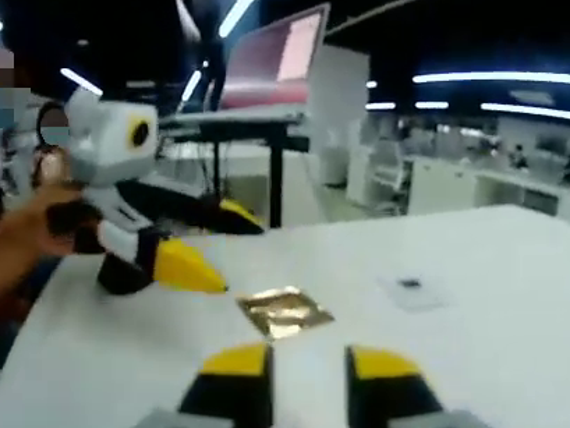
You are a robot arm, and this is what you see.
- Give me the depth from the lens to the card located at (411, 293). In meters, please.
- It's about 0.265 meters away.
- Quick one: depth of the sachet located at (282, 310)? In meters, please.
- Looks like 0.242 meters.
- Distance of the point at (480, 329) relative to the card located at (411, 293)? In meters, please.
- I'd say 0.083 meters.
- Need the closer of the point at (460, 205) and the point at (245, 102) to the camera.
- Going with the point at (245, 102).
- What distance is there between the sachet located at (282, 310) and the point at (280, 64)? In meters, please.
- It comes to 0.503 meters.
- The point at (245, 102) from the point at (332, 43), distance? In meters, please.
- About 4.452 meters apart.
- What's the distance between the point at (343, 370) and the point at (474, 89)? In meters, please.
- It comes to 5.304 meters.
